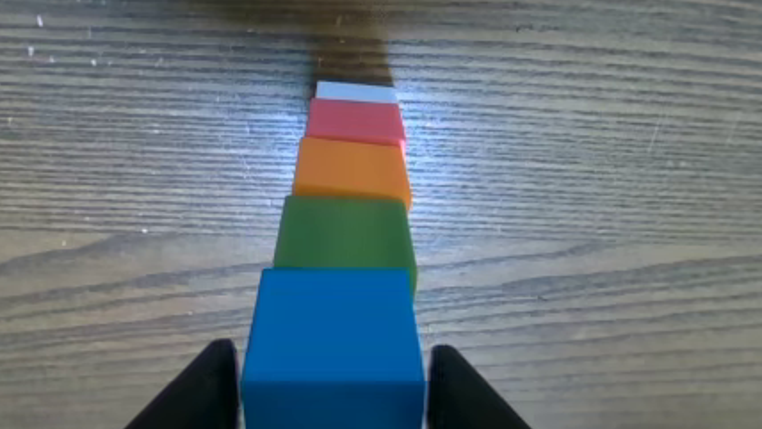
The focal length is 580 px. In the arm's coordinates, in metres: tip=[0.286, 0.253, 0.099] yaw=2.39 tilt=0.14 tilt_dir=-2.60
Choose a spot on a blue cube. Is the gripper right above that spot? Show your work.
Blue cube: pixel (332, 335)
Going straight down, the gripper lands at: (334, 367)
Offset right in the picture ≈ 0.000 m
Offset up in the picture ≈ 0.013 m
Picture right, in the arm's axes = (cos(yaw), sin(yaw)) = (cos(2.39), sin(2.39)) = (-0.731, 0.683)
Picture up, in the arm's axes = (-sin(yaw), cos(yaw)) = (-0.683, -0.731)
Move = offset right · picture right + offset up · picture up = 0.000 · (-0.731, 0.683) + 0.013 · (-0.683, -0.731) = (-0.009, -0.010) m
New position = tip + move = (0.286, 0.253) + (-0.009, -0.010) = (0.277, 0.243) m
Distance to move = √((-0.009)² + (-0.010)²) = 0.013 m
Lined up (within 0.02 m)? 0.013 < 0.02, so yes
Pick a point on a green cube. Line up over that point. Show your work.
Green cube: pixel (346, 239)
Going straight down, the gripper lands at: (334, 367)
Offset right in the picture ≈ 0.002 m
Offset up in the picture ≈ 0.009 m
Picture right, in the arm's axes = (cos(yaw), sin(yaw)) = (cos(2.39), sin(2.39)) = (-0.731, 0.683)
Picture up, in the arm's axes = (-sin(yaw), cos(yaw)) = (-0.683, -0.731)
Move = offset right · picture right + offset up · picture up = 0.002 · (-0.731, 0.683) + 0.009 · (-0.683, -0.731) = (-0.008, -0.005) m
New position = tip + move = (0.286, 0.253) + (-0.008, -0.005) = (0.278, 0.248) m
Distance to move = √((-0.008)² + (-0.005)²) = 0.009 m
Lined up to begin with (within 0.02 m)? 0.009 < 0.02, so yes
